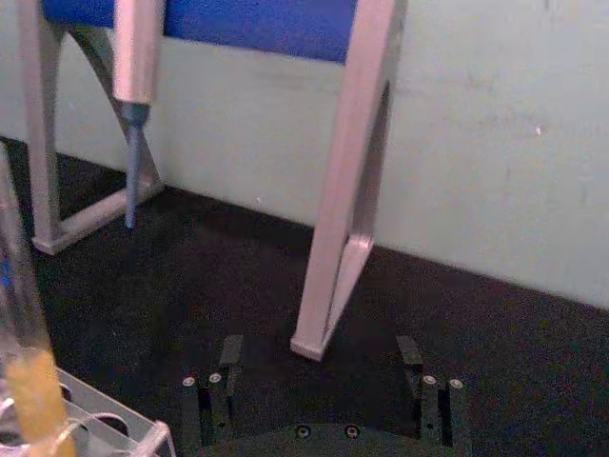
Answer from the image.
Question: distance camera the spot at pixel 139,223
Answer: 16.5 inches

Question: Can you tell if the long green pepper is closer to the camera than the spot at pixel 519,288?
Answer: no long green pepper in view

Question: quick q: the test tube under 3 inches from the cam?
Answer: no

